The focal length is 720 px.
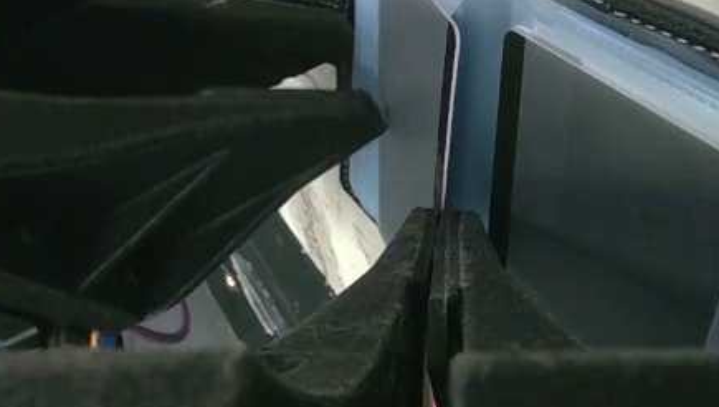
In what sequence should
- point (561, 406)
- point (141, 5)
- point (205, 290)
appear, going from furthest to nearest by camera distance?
point (205, 290) → point (141, 5) → point (561, 406)

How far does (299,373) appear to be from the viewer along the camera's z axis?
7.1cm

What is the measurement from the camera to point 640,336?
125 millimetres

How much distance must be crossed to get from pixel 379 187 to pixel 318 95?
36mm

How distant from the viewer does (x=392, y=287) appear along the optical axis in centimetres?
10.0

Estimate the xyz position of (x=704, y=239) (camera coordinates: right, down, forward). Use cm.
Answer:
(5.3, 0.6, 10.5)

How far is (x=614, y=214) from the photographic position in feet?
0.400

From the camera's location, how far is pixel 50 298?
0.169 meters

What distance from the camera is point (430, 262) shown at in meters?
0.112

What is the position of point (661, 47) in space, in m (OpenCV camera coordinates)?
(0.050, -0.025, 0.110)

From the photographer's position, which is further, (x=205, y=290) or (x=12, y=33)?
(x=205, y=290)

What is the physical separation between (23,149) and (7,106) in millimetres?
11

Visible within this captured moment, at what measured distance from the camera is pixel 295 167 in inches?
7.07

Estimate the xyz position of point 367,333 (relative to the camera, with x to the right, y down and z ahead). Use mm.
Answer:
(1, 15, 85)

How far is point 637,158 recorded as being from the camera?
0.371 ft

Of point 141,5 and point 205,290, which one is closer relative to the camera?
point 141,5

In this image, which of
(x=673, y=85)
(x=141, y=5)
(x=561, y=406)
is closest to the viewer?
(x=561, y=406)

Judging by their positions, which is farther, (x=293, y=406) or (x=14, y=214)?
(x=14, y=214)

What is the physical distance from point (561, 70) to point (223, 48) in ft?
0.330

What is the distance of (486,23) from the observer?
0.447 ft

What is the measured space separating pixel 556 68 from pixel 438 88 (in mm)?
33

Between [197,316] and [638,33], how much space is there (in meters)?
0.402

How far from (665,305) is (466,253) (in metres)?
0.036
